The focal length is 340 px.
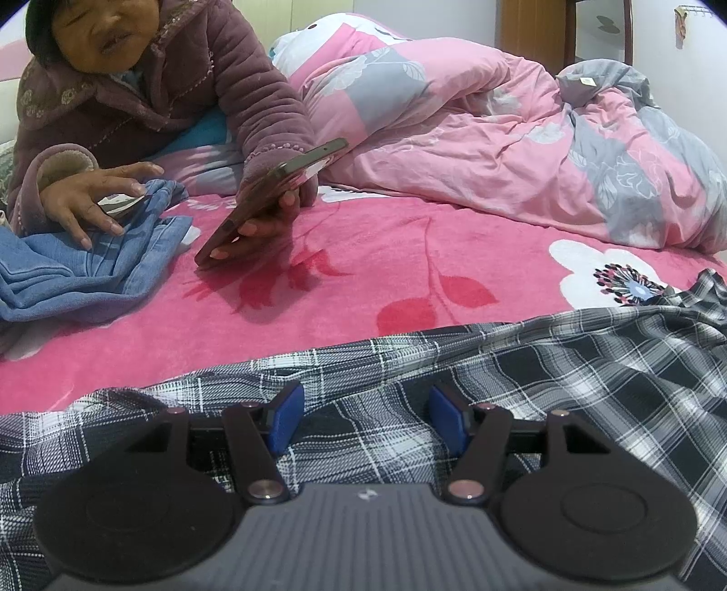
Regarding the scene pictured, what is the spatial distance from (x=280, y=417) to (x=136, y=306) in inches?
8.35

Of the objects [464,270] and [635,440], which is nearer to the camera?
[635,440]

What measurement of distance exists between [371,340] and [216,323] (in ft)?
0.386

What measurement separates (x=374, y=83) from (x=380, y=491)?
59.2 cm

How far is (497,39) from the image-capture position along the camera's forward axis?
1662 millimetres

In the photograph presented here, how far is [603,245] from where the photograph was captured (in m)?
0.410

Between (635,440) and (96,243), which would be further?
(96,243)

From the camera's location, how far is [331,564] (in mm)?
43

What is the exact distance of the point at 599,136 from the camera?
0.485 meters

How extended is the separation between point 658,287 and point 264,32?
216.8 centimetres

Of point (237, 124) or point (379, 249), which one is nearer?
point (379, 249)

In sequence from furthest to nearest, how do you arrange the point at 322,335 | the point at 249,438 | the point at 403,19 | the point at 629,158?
the point at 403,19 → the point at 629,158 → the point at 322,335 → the point at 249,438

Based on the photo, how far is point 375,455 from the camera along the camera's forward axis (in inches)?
5.06

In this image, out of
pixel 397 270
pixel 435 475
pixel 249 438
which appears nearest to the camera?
pixel 249 438

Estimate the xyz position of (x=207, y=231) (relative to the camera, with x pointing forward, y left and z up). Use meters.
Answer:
(0.364, 0.190, 0.094)

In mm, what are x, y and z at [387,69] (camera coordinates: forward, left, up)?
(481, -35, 417)

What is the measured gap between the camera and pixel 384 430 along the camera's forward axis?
0.462ft

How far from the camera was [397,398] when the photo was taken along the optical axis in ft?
0.519

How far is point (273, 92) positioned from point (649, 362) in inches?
23.60

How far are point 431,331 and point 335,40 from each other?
2.082 feet

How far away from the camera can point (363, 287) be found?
281 mm

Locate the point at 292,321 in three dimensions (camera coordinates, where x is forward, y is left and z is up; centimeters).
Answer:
(23.8, 5.3, -0.8)

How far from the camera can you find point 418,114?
0.517 meters
